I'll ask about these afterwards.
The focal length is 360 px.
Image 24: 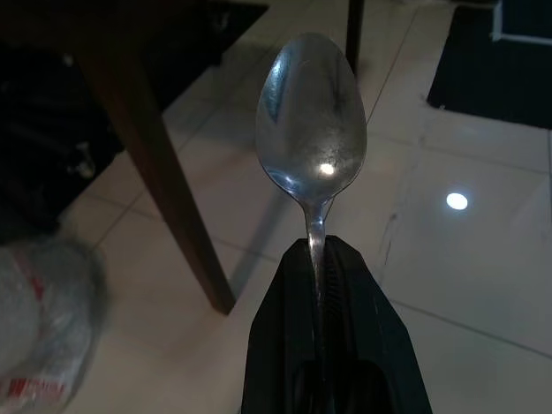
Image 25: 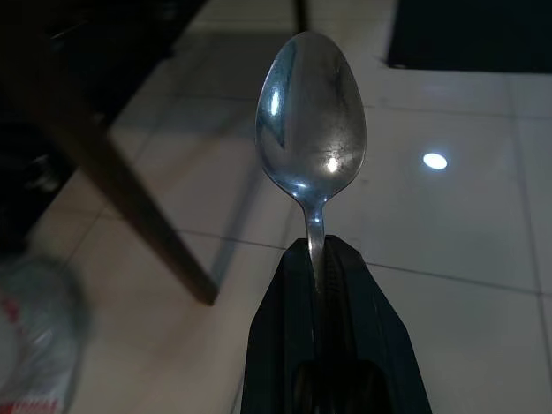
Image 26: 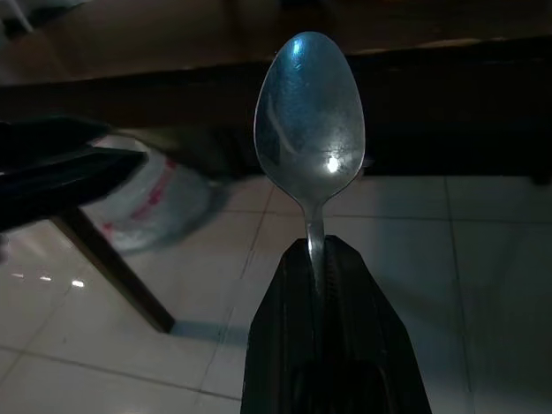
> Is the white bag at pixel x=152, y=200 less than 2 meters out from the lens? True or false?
true
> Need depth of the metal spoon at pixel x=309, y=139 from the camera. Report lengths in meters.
0.123
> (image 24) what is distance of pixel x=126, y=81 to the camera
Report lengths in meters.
0.364
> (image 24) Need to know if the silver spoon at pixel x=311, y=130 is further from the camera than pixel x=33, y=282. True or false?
false
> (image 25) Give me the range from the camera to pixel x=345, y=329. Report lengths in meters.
0.072
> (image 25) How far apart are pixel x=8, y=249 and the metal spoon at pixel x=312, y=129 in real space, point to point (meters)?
1.053
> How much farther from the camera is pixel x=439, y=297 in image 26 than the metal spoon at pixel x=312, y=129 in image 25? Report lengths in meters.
0.711
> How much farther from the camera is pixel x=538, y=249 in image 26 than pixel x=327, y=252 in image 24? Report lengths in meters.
0.759
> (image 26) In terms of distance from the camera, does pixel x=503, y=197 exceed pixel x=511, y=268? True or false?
true
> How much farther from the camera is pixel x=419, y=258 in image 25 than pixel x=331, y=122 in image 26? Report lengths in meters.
0.689
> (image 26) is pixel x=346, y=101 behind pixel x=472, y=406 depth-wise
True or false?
false
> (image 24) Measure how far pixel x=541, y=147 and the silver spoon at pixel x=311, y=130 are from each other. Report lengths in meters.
1.245
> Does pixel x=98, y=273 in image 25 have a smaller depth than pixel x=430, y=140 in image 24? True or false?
true
